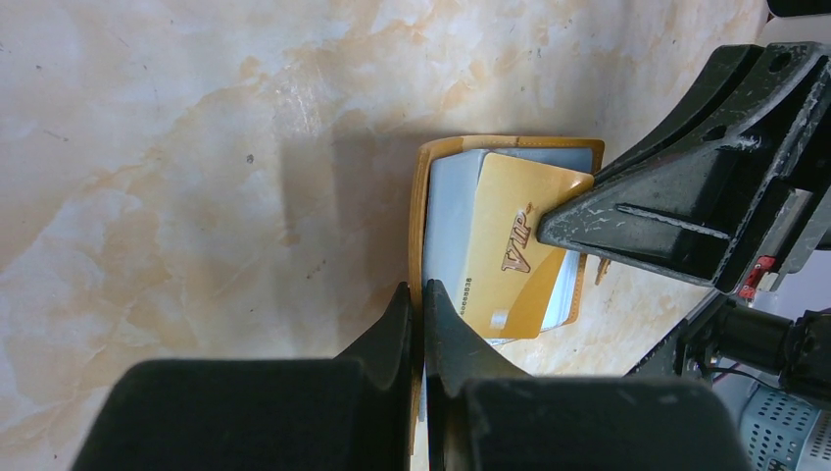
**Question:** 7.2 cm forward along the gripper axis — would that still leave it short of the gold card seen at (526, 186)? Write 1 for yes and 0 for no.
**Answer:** 0

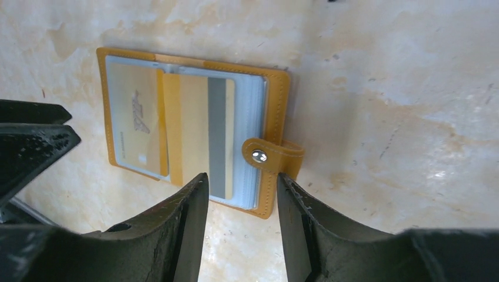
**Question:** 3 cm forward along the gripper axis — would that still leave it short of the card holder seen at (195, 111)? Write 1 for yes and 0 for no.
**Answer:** 1

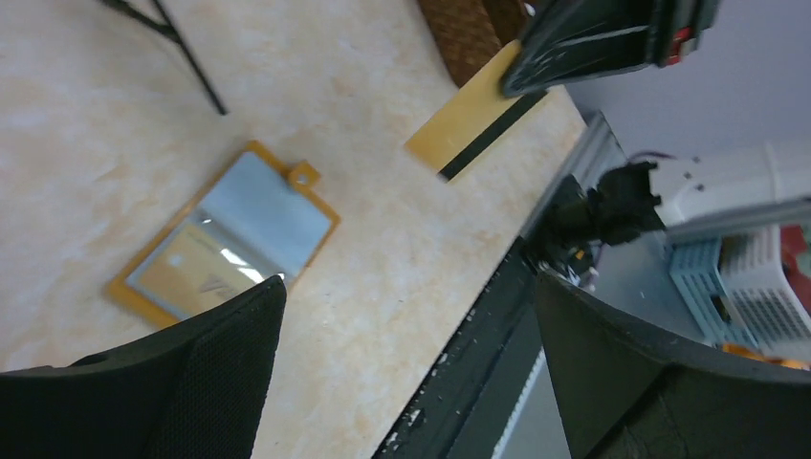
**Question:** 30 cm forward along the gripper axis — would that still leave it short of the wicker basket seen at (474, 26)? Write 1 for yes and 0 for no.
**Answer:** 1

